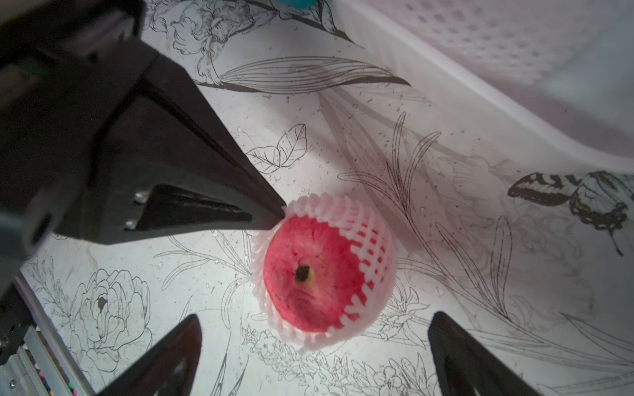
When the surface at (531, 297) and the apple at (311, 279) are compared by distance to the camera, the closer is the apple at (311, 279).
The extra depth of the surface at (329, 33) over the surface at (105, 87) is 15.1 cm.
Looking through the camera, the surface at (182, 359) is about 8.3 cm away.
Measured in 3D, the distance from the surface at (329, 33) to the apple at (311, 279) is 20.7 cm.
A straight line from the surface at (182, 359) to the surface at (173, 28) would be 33.7 cm long.
